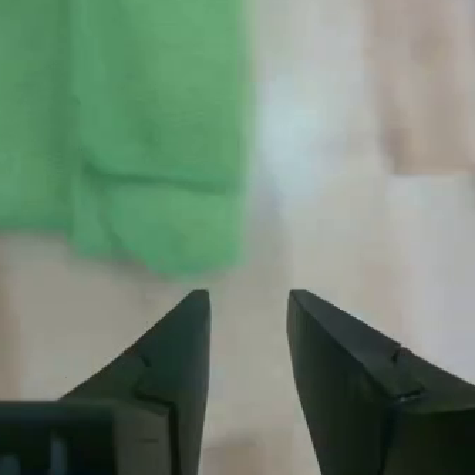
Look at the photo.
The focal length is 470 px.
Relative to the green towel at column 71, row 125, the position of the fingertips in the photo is lower.
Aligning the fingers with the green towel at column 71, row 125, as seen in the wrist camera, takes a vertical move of 3.3 centimetres up.
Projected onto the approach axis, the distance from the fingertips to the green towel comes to 5.7 centimetres.
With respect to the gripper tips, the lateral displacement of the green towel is 5.5 centimetres to the left.
